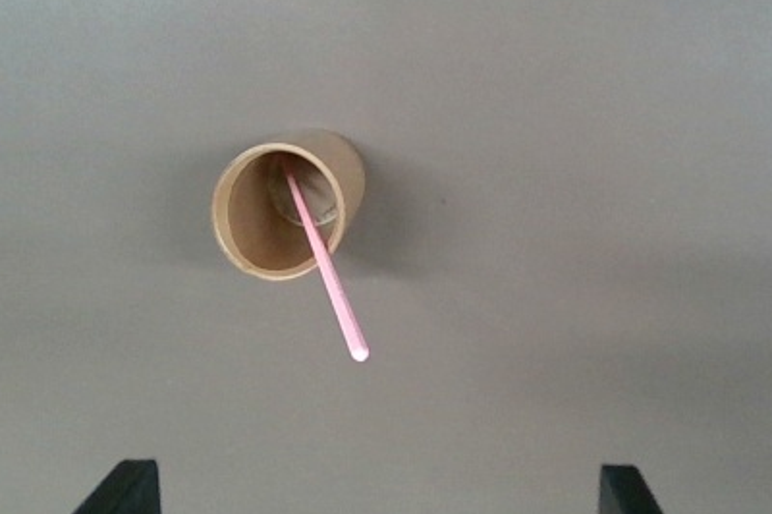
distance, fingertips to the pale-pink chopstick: 23.0 cm.
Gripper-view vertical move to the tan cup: Up.
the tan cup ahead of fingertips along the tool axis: 33.3 cm.
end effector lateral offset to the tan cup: 10.3 cm to the left.
